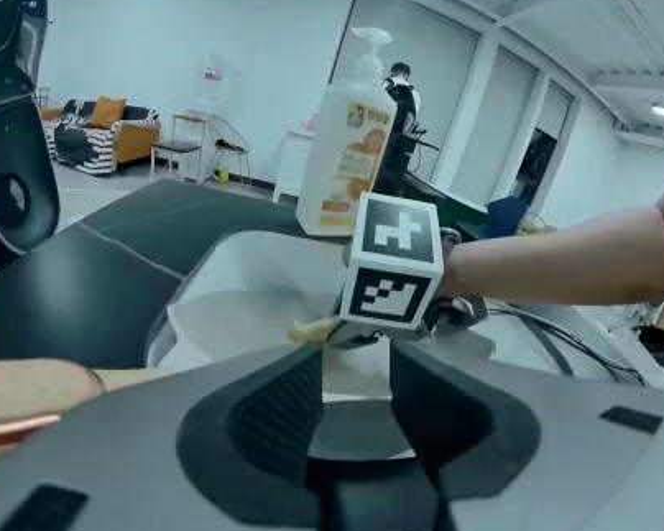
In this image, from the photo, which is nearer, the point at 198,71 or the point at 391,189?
the point at 391,189

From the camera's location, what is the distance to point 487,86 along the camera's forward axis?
85.37 inches

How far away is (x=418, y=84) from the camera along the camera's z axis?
88.84 inches

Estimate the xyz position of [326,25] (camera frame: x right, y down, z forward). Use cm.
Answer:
(-10.7, -245.6, 185.0)

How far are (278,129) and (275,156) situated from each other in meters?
0.314

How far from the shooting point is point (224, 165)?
8.405 ft

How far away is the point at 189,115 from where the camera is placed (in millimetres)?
1998

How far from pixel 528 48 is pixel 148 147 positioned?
15.486 ft

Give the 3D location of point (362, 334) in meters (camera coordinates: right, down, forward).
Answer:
(0.030, 0.071, 0.252)

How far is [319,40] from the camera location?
193.7cm

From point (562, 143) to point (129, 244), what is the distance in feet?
14.263

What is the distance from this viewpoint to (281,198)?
8.002 feet

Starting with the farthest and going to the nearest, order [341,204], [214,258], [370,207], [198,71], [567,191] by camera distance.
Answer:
[567,191]
[198,71]
[341,204]
[214,258]
[370,207]

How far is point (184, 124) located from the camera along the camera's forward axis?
6.708 ft

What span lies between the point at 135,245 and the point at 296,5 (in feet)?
9.865

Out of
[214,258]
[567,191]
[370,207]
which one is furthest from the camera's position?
[567,191]

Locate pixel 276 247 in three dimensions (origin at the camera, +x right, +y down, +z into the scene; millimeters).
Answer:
(-86, -27, 383)

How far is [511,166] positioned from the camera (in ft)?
8.611

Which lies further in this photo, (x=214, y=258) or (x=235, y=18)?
(x=235, y=18)

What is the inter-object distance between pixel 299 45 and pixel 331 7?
54.4 centimetres

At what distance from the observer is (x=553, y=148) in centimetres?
253.9

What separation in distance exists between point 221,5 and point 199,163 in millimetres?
1763

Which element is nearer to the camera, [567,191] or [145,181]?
[145,181]
